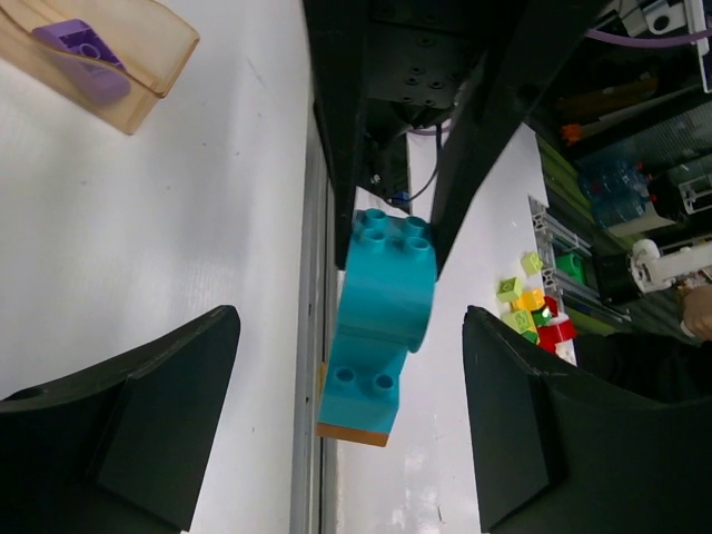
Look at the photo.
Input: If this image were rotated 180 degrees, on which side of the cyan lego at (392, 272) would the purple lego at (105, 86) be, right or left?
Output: right
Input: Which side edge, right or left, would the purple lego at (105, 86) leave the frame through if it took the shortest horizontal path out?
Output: left
